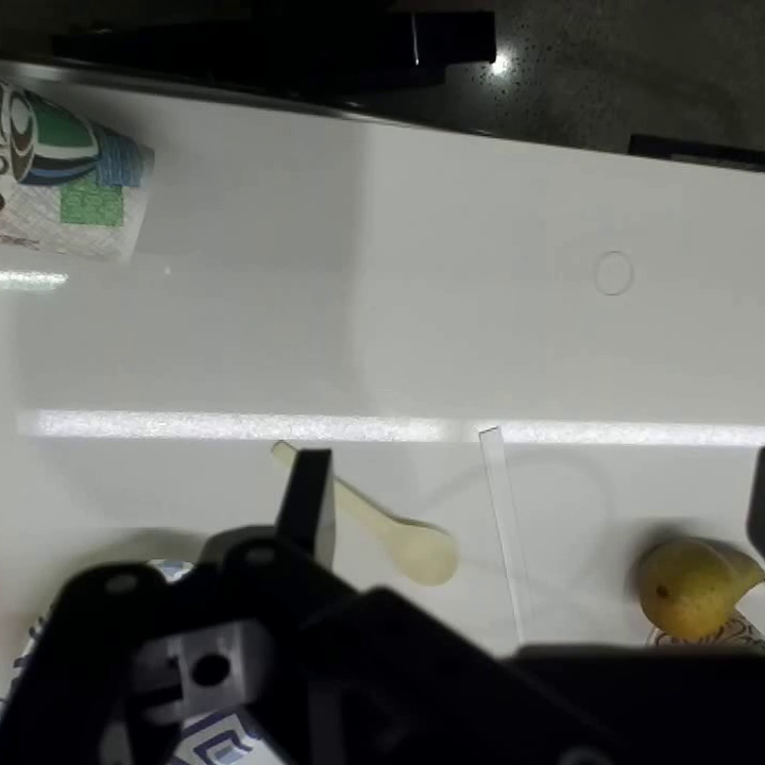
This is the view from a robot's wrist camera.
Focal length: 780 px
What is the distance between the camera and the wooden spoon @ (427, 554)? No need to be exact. 20 inches
